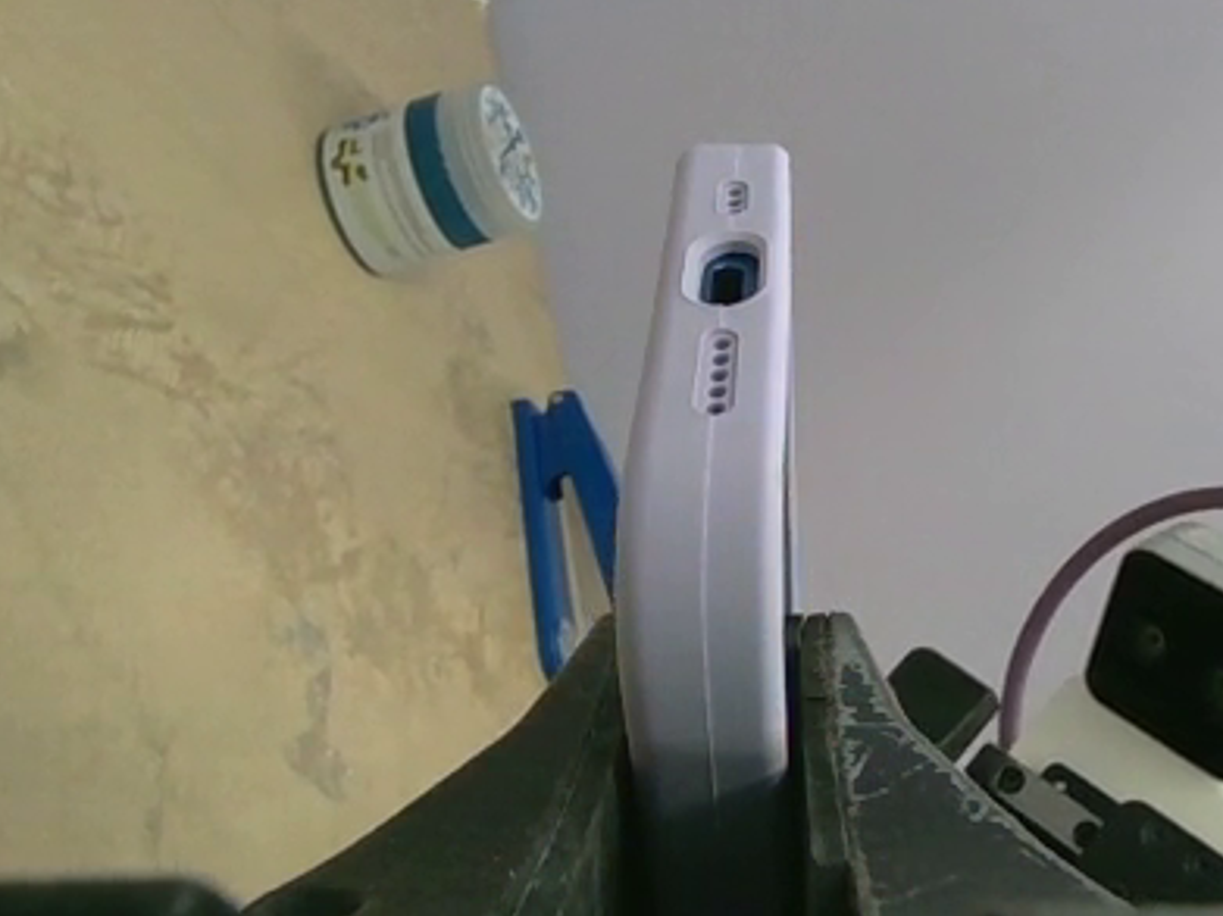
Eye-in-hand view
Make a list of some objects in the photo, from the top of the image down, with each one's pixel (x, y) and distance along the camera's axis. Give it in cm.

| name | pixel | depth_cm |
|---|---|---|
| white plastic jar | [420, 182] | 52.4 |
| blue clamp | [558, 448] | 66.7 |

